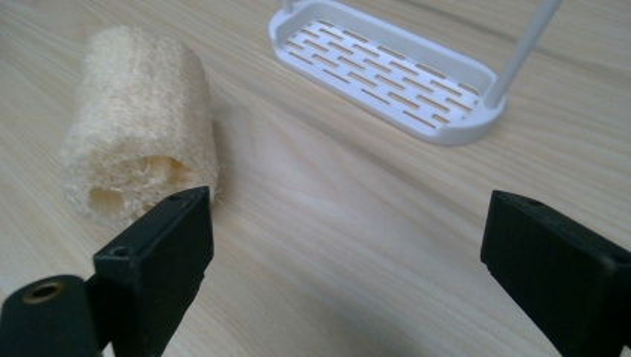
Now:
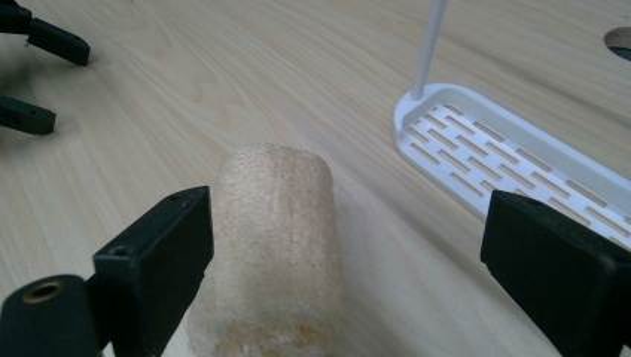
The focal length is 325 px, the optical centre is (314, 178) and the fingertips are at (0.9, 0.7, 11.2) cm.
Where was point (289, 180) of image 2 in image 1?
[150, 54]
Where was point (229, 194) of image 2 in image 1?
[93, 69]
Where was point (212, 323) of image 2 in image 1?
[77, 162]
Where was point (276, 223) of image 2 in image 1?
[135, 82]
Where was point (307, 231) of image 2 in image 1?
[167, 88]
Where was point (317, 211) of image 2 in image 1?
[179, 79]
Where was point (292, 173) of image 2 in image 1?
[153, 49]
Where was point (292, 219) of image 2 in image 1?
[152, 80]
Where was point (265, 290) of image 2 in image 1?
[124, 125]
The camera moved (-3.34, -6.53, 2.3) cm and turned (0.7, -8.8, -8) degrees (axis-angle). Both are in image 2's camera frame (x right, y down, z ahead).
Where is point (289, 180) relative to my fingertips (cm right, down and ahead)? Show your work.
Match in image 1: (150, 54)
Lens distortion: small
With the camera's turn undone = (150, 54) rotated by (-0.7, 8.8, 8) degrees = (226, 49)
Parallax in y = 49 - 180 = -131 px
Pixels from centre = 49 - 178 = -129 px
Depth = (focal length × move down - pixels from centre × move ahead) / parallax = (325 × (-6.53) - (-129) × 2.3) / (-131) = (-2122.25 - (-296.7)) / (-131) = -1825.55 / (-131) = 13.9 cm
Right of the camera = (x - centre x) × depth / focal length = (289 - 314) × 13.9 / 325 = -1.1 cm
Down from the camera = (y - centre y) × depth / focal length = (180 - 178) × 13.9 / 325 = 0.1 cm
Offset = (right, down, depth) - fingertips = (-1.1, 0.1, 13.9) - (0.9, 0.7, 11.2) = (-2.0, -0.6, 2.7) cm
Between the fingers? no
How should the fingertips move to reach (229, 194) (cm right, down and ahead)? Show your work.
Match in image 1: (93, 69)
Lens distortion: small
With the camera's turn undone = (93, 69) rotated by (-0.7, 8.8, 8) degrees = (175, 58)
Parallax in y = 58 - 194 = -136 px
Pixels from centre = 58 - 178 = -120 px
Depth = (focal length × move down - pixels from centre × move ahead) / parallax = (325 × (-6.53) - (-120) × 2.3) / (-136) = (-2122.25 - (-276)) / (-136) = -1846.25 / (-136) = 13.6 cm
Right of the camera = (x - centre x) × depth / focal length = (229 - 314) × 13.6 / 325 = -3.6 cm
Down from the camera = (y - centre y) × depth / focal length = (194 - 178) × 13.6 / 325 = 0.7 cm
Offset = (right, down, depth) - fingertips = (-3.6, 0.7, 13.6) - (0.9, 0.7, 11.2) = (-4.5, 0.0, 2.4) cm
Between the fingers? no
